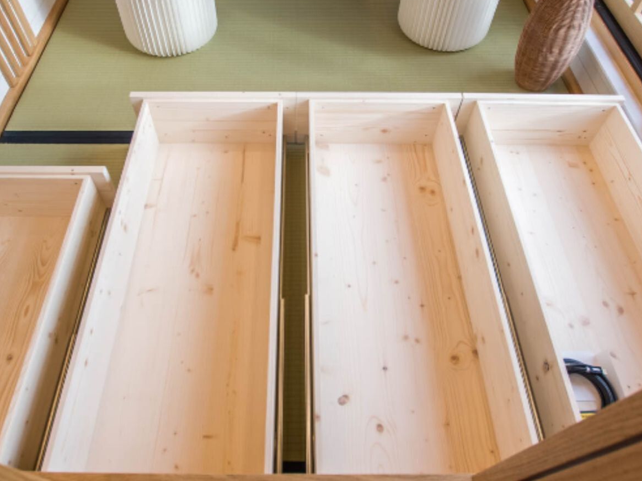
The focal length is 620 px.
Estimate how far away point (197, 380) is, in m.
1.261
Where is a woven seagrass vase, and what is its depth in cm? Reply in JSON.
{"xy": [555, 29], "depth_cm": 168.6}
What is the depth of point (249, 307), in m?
1.357
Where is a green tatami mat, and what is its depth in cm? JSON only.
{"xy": [257, 54], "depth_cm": 205.4}
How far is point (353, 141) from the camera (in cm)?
165.4
